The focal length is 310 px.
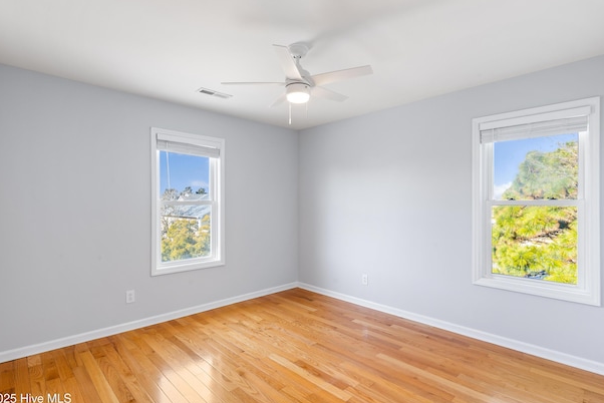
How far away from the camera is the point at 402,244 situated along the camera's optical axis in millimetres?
3789

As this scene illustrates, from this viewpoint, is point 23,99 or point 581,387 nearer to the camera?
point 581,387

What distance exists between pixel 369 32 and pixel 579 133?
2101mm

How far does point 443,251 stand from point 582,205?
4.08 feet

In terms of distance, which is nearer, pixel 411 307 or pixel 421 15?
pixel 421 15

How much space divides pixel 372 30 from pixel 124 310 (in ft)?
11.6

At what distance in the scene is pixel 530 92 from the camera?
2.88 m

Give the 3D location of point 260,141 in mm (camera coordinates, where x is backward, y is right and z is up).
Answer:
(-4615, -617, 882)

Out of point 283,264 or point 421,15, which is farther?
point 283,264

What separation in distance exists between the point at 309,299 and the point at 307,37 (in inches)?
133

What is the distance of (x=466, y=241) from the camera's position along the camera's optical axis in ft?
10.7

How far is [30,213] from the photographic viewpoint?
280 cm

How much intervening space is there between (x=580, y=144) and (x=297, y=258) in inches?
148

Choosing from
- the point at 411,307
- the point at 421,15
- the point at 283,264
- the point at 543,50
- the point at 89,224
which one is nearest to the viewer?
the point at 421,15

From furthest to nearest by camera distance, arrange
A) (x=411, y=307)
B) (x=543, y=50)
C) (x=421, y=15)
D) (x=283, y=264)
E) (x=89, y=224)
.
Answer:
(x=283, y=264) → (x=411, y=307) → (x=89, y=224) → (x=543, y=50) → (x=421, y=15)

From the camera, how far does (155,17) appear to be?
2024mm

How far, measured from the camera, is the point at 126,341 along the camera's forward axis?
3063mm

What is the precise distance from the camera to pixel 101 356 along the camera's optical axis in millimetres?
2748

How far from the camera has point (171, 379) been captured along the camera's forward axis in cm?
241

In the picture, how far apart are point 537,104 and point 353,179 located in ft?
7.02

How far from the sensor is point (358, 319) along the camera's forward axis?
12.0 ft

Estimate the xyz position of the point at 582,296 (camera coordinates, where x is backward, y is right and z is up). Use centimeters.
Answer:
(-260, 234, -79)

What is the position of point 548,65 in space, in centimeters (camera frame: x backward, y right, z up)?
(-272, 214, 118)
